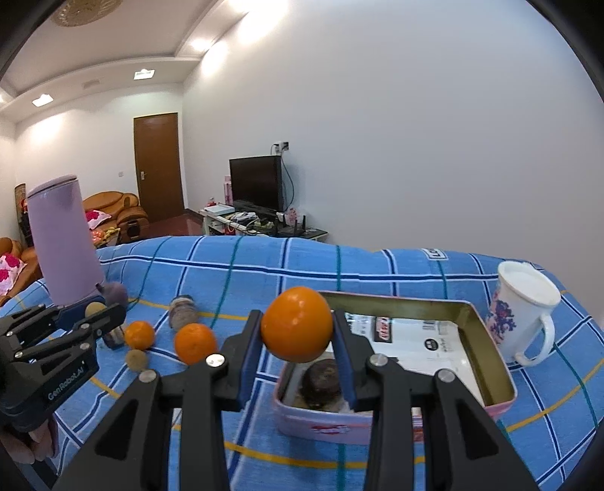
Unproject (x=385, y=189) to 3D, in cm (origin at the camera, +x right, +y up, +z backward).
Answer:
(51.7, 39.6, -121.4)

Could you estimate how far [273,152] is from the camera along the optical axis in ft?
5.86

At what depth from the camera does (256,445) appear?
0.437ft

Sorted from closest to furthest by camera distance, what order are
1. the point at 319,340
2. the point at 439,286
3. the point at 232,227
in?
the point at 319,340 → the point at 439,286 → the point at 232,227

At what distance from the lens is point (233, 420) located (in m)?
0.15

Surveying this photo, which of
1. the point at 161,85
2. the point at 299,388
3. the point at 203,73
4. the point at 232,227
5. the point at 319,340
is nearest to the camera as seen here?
the point at 319,340

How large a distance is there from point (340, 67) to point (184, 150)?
11.796ft

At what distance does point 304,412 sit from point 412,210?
48.86 inches

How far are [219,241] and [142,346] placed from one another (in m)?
0.21

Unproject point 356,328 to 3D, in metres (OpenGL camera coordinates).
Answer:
(0.071, -0.081, -0.252)

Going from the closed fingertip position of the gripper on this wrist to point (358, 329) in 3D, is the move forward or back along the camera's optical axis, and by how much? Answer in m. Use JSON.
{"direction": "forward", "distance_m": 0.122}

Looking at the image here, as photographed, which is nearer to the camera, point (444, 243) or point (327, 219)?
point (444, 243)

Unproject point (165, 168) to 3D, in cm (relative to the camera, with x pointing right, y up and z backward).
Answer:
(-245.4, 171.8, -366.7)

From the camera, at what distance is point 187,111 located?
3.20 metres

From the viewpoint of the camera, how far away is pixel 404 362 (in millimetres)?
204

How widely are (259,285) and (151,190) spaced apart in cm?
443.3

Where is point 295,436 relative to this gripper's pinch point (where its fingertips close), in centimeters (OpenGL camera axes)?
(-0.1, -10.3, -1.3)

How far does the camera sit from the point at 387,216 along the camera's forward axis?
1.26m

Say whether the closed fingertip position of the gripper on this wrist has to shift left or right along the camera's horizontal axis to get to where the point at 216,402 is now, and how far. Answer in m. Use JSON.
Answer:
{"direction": "left", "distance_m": 0.027}

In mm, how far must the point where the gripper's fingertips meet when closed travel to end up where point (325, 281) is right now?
179

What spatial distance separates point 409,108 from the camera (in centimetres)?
93.0

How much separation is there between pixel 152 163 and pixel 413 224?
4340mm

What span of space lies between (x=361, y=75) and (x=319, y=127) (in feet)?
1.60

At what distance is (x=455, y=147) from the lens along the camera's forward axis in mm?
831

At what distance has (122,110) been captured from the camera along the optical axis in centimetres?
263.4

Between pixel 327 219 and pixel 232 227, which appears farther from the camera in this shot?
pixel 232 227

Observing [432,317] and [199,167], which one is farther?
[199,167]
